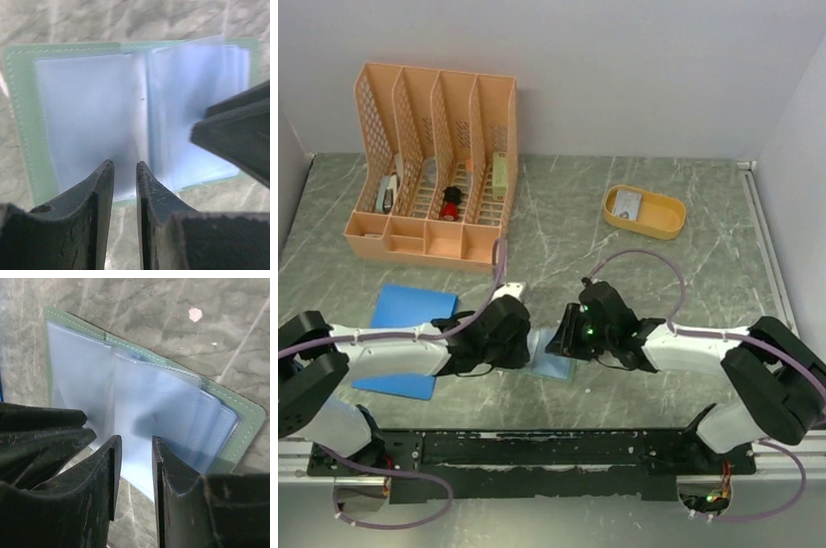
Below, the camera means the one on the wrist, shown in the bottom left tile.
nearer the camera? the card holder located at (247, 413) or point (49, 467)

the card holder located at (247, 413)

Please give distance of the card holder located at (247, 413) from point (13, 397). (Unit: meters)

0.259 m

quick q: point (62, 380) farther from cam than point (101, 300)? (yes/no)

yes

